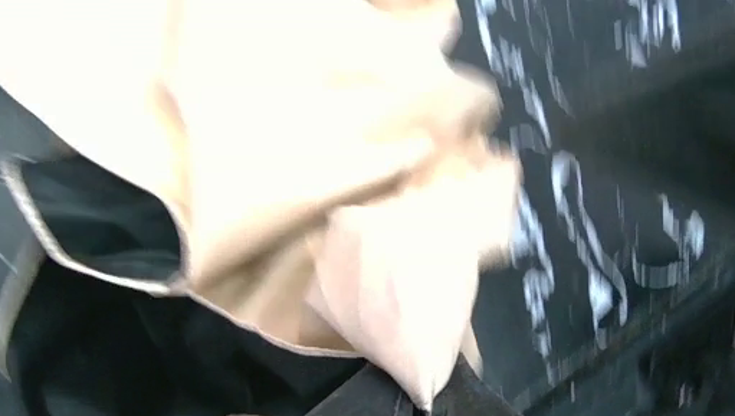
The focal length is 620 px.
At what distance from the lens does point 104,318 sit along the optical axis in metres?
0.26

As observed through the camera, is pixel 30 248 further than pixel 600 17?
No

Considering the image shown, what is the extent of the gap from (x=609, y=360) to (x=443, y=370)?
10.65 inches

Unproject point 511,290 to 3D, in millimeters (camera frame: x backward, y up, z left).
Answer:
(-322, -44, -77)

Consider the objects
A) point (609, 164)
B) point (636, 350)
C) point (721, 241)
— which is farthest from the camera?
point (721, 241)

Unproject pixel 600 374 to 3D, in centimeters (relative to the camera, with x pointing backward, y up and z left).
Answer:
(-33.6, -9.5, -13.3)

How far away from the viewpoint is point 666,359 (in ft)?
1.14

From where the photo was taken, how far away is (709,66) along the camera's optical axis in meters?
0.12

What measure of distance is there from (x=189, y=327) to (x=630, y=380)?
24.5cm

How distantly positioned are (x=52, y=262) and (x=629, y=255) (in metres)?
0.29

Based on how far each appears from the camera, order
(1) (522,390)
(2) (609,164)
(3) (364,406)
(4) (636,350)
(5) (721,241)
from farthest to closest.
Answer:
(5) (721,241) > (4) (636,350) > (1) (522,390) > (2) (609,164) > (3) (364,406)

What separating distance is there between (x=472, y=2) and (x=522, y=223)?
11.8 cm

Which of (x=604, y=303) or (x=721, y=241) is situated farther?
(x=721, y=241)

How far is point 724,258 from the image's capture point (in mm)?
367

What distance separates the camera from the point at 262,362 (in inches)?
10.41

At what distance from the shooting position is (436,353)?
112 millimetres

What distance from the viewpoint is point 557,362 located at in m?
0.33

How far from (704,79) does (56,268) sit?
0.24 m

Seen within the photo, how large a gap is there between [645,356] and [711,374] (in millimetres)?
53

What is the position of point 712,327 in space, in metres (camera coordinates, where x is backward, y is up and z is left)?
(-0.359, -0.073, -0.213)

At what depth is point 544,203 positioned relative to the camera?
33.2 centimetres

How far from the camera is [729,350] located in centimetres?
36.2
